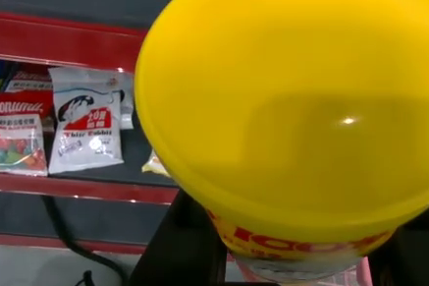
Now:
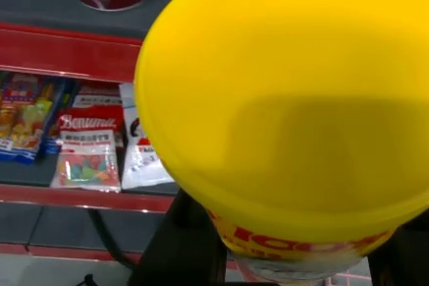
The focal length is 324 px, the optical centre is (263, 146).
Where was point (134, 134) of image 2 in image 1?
[61, 118]
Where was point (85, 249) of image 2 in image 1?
[38, 236]
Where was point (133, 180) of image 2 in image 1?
[59, 165]
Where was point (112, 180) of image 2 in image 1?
[38, 164]
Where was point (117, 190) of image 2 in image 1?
[44, 174]
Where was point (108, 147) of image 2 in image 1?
[34, 132]
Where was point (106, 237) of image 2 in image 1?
[59, 225]
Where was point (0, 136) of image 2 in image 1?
out of view
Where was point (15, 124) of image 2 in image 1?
out of view
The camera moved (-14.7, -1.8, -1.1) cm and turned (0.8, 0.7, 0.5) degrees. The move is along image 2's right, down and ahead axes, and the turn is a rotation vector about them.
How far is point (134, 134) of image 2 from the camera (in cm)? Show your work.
In image 1: (61, 118)
Lens distortion: small
With the camera's turn undone = (61, 118) rotated by (-0.8, -0.7, -0.5) degrees = (55, 124)
Shift in x = 55 − 134 = -79 px
Pixels from centre = 55 − 263 = -208 px
Depth = (focal length × move right − pixels from centre × move ahead) ÷ shift = (324 × (-14.7) − (-208) × (-1.1)) ÷ (-79) = (-4762.8 − 228.8) ÷ (-79) = -4991.6 ÷ (-79) = 63.2 cm
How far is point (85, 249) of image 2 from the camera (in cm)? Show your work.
In image 1: (38, 236)
Lens distortion: small
With the camera's turn undone = (38, 236) rotated by (-0.8, -0.7, -0.5) degrees = (32, 244)
Shift in x = 32 − 85 = -53 px
Pixels from centre = 32 − 263 = -231 px
Depth = (focal length × move right − pixels from centre × move ahead) ÷ shift = (324 × (-14.7) − (-231) × (-1.1)) ÷ (-53) = (-4762.8 − 254.1) ÷ (-53) = -5016.9 ÷ (-53) = 94.7 cm
